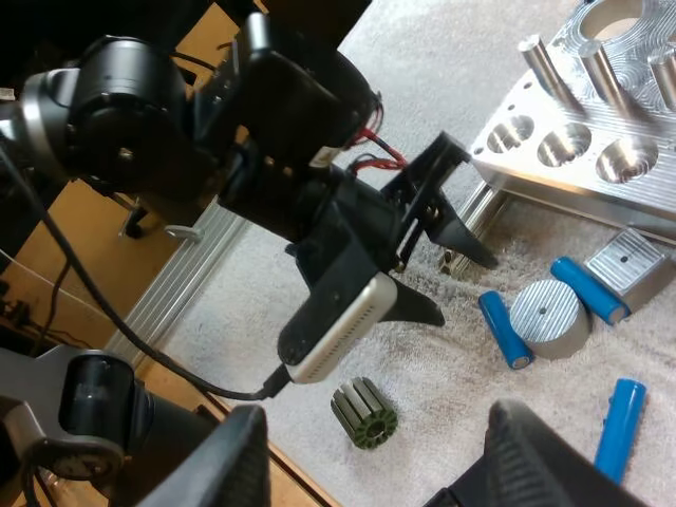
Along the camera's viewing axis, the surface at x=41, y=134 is 13 in out.
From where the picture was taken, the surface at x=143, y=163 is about 14 in away.
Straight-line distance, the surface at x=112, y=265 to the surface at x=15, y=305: 22 in.
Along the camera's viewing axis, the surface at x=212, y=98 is 14 in out.
